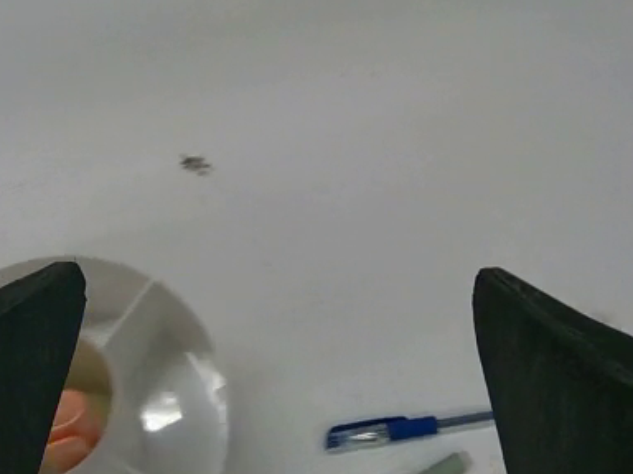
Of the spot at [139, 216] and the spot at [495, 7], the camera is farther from the spot at [495, 7].
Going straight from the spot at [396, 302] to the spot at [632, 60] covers 12.4 in.
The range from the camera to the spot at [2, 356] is 4.3 in.
